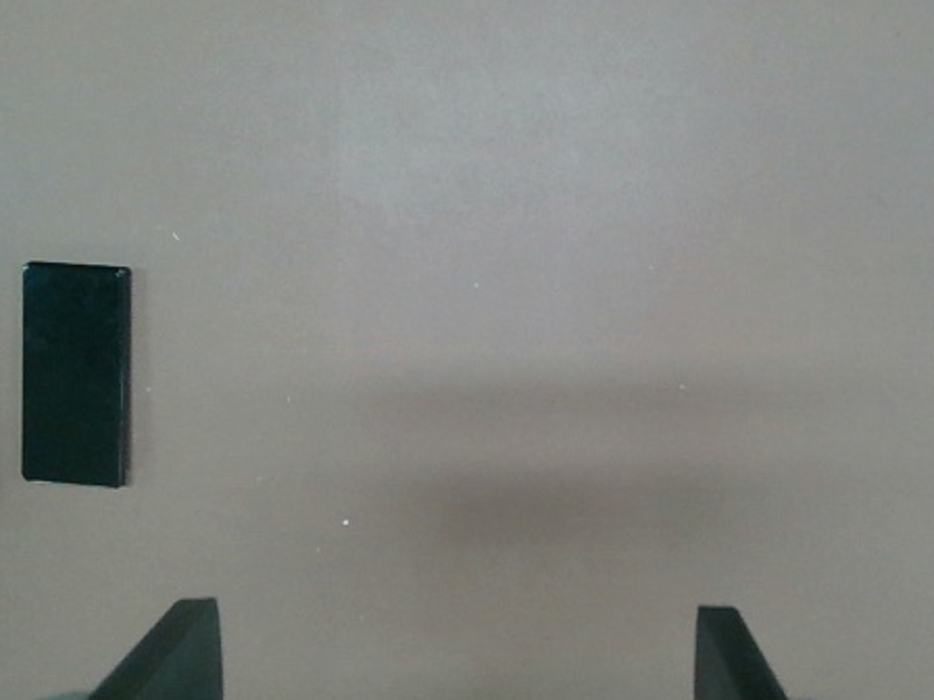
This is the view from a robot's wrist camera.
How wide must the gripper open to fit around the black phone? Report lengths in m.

Around 0.075m

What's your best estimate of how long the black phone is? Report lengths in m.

Around 0.155m

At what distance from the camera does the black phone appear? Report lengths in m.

Around 0.558m

